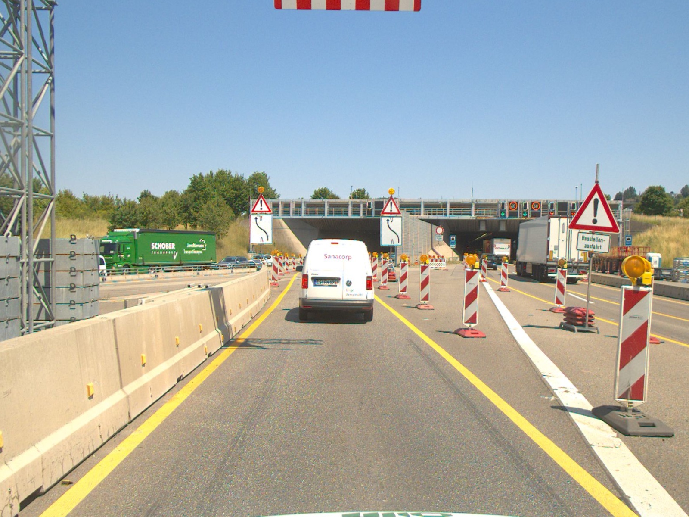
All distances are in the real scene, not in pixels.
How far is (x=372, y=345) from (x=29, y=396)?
7.74 meters

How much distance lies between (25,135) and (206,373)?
13.0 feet

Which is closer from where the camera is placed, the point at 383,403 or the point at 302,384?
the point at 383,403

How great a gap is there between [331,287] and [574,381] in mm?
7520

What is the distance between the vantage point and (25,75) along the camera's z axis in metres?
9.45

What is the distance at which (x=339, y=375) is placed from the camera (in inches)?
346

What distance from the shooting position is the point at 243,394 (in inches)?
296

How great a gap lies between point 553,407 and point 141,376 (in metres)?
4.14

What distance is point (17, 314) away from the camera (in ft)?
30.1

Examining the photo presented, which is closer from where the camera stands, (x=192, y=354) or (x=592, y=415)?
(x=592, y=415)

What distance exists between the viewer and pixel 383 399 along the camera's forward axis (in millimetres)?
7380

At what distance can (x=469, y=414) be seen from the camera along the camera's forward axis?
676cm

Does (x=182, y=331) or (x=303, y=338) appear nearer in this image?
(x=182, y=331)

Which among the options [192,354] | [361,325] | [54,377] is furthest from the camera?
[361,325]

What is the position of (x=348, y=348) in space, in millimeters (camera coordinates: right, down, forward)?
(61, 1391, 11340)

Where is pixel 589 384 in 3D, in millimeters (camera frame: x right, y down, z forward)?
(2992, 1469, 8429)

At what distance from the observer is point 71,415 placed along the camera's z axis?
4974mm

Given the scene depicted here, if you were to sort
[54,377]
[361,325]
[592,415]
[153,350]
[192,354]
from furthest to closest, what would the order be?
[361,325] > [192,354] > [153,350] > [592,415] > [54,377]

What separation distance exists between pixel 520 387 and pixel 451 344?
3823 mm

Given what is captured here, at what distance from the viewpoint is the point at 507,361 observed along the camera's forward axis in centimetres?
1023

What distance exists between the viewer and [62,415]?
479 centimetres

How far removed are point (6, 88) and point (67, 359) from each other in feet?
18.0

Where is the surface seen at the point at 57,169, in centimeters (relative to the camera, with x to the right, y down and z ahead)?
(-434, -128, 1063)
